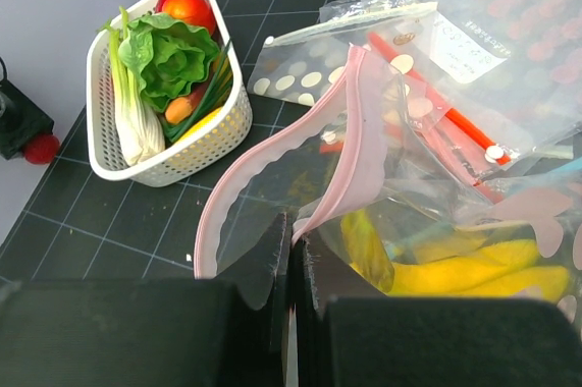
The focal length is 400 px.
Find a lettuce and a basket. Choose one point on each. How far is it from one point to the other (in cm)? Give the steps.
Lettuce: pixel (168, 53), depth ≈ 48.4 cm
Basket: pixel (193, 153), depth ≈ 50.5 cm
Gap in the image plane ≈ 12.3 cm
Depth gap = 50.5 - 48.4 = 2.1 cm
Total distance = sqrt(gap in the image plane^2 + depth gap^2) = sqrt(12.3^2 + 2.1^2) = 12.5 cm
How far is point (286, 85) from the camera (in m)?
0.559
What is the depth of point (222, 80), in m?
0.547
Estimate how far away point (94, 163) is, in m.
0.523
